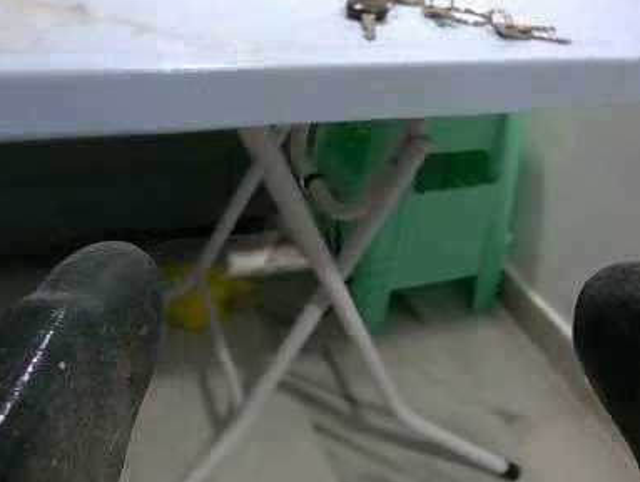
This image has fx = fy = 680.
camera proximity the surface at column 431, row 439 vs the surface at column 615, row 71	the surface at column 615, row 71
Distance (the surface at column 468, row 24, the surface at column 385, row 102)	13.6 centimetres
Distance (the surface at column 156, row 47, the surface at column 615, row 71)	35.5 centimetres
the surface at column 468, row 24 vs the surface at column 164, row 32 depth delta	9.5 centimetres
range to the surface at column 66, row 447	6.9 centimetres
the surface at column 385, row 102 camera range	47.2 centimetres
